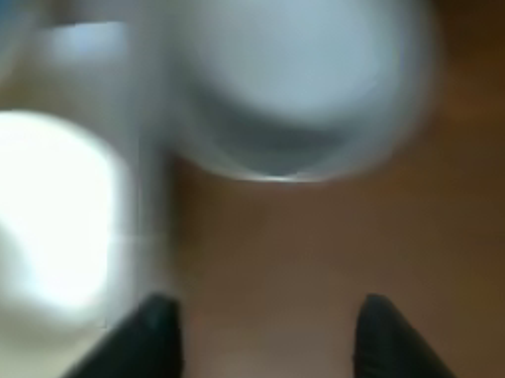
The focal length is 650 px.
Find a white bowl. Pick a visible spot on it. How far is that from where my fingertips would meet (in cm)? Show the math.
Where the fingertips would meet: pixel (258, 348), depth ≈ 9.5 cm
White bowl: pixel (302, 32), depth ≈ 32.8 cm
Ahead = object depth - fingertip depth = 32.8 - 9.5 = 23.3 cm
Right of the fingertips ≈ 2.2 cm
Down from the fingertips ≈ -7.5 cm
Distance = √(ahead² + right² + down²) = √(23.3² + 2.2² + (-7.5)²) = 24.6 cm
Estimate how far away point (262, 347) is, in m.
0.31
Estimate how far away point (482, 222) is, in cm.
30.8
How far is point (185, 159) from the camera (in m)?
0.32
